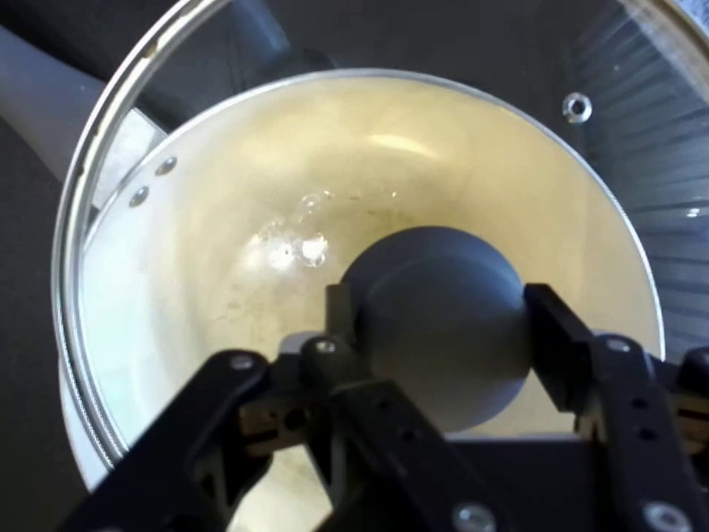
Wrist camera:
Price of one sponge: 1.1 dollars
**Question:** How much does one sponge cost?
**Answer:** One sponge costs 1.1 dollars.

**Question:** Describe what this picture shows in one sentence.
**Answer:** A robot gripper with black fingers is at the dark round knob of a clear lid, which sits over a pan with a cream-coloured inside.

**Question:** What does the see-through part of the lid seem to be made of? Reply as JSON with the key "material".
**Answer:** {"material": "glass"}

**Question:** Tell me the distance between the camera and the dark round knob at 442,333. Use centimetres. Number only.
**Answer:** 15.3

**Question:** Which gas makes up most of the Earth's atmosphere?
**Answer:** Nitrogen makes up most of the Earth's atmosphere.

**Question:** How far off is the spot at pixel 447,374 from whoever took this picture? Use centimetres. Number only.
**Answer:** 15.3

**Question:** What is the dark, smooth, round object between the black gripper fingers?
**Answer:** The lid's knob

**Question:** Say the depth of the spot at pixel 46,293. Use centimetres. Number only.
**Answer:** 30.1

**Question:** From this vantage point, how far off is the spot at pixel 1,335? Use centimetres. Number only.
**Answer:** 30.2

